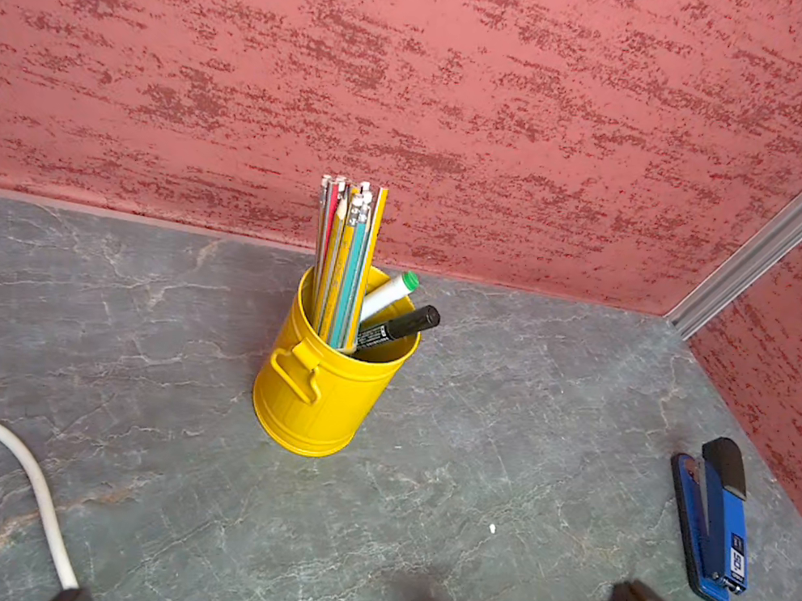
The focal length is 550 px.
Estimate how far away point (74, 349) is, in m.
0.404
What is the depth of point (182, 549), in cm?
34.8
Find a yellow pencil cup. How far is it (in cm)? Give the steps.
Location: (316, 389)
Endpoints: (275, 345), (373, 404)
Span in the image = √((373 - 275)² + (404 - 345)²) = 114 px
Real span ≈ 8.0 cm
Depth = focal length × real span / span in the image = 550 × 8.0 / 114 = 38.6 cm
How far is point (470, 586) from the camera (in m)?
0.412
